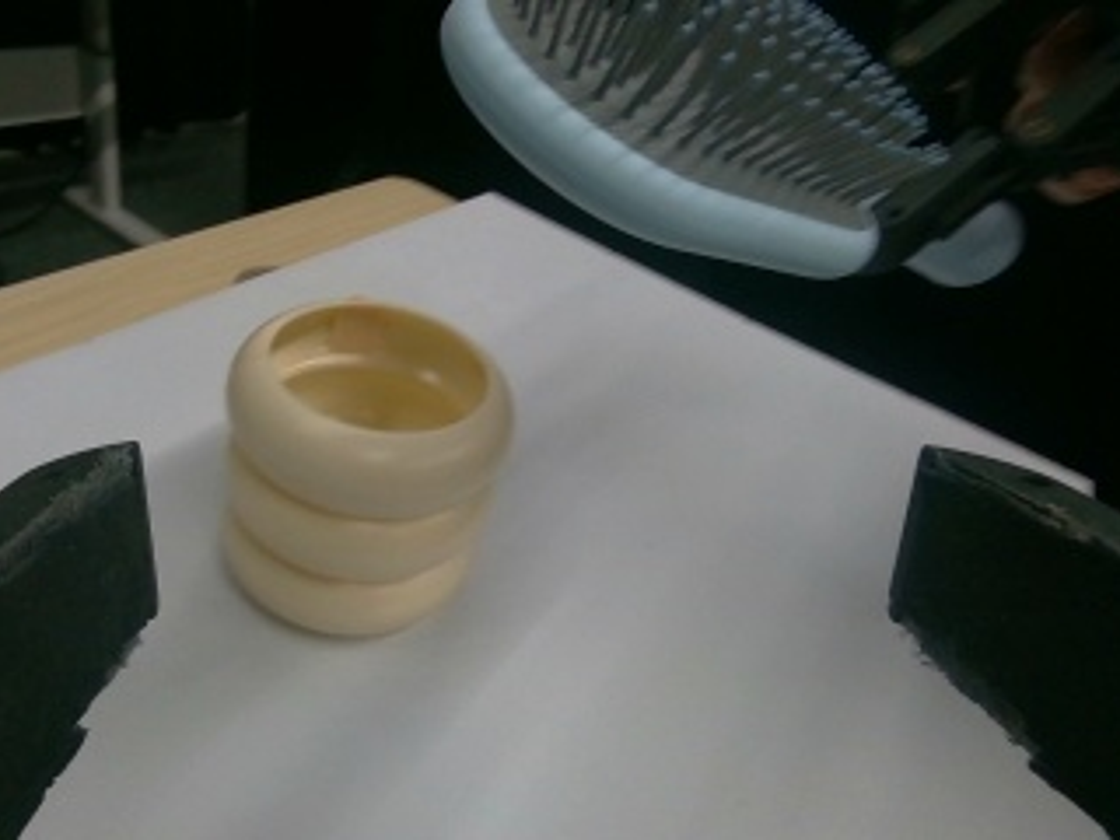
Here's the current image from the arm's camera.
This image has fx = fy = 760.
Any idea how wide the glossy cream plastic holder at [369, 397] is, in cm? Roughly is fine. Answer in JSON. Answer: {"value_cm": 9}
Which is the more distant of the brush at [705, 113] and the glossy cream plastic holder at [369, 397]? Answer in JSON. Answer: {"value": "glossy cream plastic holder"}
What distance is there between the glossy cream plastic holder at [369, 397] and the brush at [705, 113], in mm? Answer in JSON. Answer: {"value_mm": 196}
